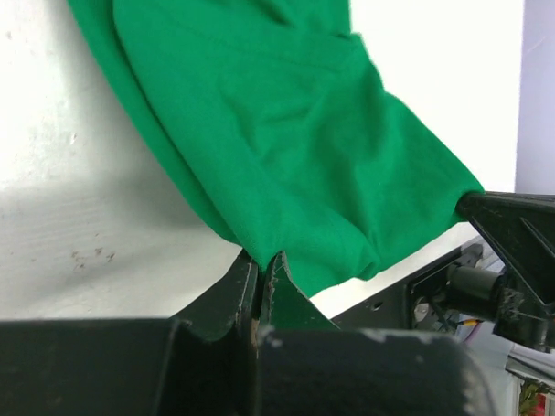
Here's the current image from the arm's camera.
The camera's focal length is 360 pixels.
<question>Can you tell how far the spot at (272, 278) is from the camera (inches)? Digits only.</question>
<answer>4.2</answer>
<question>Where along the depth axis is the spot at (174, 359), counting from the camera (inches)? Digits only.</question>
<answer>1.4</answer>
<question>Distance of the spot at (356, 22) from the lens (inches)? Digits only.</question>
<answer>12.4</answer>
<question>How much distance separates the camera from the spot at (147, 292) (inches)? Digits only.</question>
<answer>8.7</answer>
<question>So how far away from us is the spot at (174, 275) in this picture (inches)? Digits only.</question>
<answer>9.1</answer>
